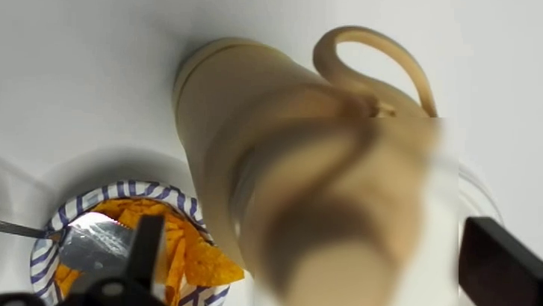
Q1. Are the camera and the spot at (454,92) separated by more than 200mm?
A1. Yes

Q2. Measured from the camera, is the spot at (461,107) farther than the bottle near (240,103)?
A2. Yes

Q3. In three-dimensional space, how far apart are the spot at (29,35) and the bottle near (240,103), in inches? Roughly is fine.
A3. Close to 8in.

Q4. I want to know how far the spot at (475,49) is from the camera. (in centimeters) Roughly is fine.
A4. Somewhere near 46cm.

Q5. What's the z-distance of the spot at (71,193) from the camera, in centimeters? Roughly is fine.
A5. 41cm or so.

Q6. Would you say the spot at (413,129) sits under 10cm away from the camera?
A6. No

